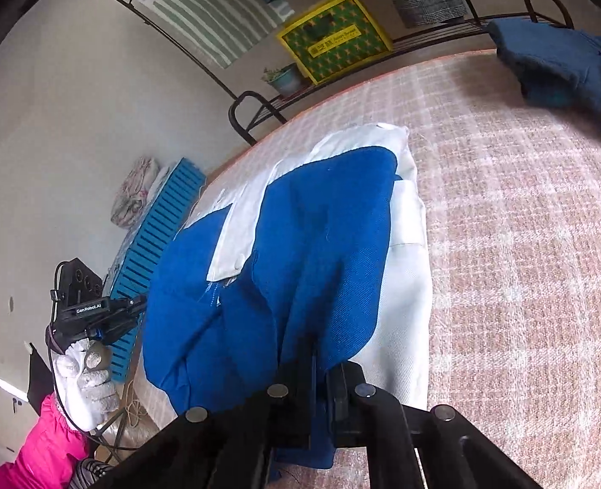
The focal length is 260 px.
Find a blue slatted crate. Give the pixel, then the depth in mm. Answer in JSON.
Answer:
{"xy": [155, 248], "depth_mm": 1712}

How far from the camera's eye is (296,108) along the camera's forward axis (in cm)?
139.8

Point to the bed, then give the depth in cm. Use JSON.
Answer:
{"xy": [522, 230], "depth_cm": 12.6}

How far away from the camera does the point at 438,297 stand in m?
0.15

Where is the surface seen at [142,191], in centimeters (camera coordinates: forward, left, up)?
(190.4, 135.2, 48.8)

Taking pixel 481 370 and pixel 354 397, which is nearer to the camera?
pixel 354 397

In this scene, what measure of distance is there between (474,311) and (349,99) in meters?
0.41

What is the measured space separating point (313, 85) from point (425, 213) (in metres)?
0.97

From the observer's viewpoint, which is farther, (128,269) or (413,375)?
(128,269)

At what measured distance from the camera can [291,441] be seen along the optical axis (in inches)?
2.37

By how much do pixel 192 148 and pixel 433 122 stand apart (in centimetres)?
209.8

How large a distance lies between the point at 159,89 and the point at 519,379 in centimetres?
214.9

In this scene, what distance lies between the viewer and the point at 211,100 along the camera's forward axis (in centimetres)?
152.3

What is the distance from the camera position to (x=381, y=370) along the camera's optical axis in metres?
0.12

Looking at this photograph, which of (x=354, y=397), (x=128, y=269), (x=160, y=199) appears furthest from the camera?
(x=160, y=199)

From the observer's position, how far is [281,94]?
1009 mm

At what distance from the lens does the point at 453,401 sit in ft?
0.35

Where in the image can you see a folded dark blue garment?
(577,70)

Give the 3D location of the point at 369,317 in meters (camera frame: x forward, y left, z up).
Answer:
(0.111, -0.031, -0.033)

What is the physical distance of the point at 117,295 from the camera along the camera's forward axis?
1.41m
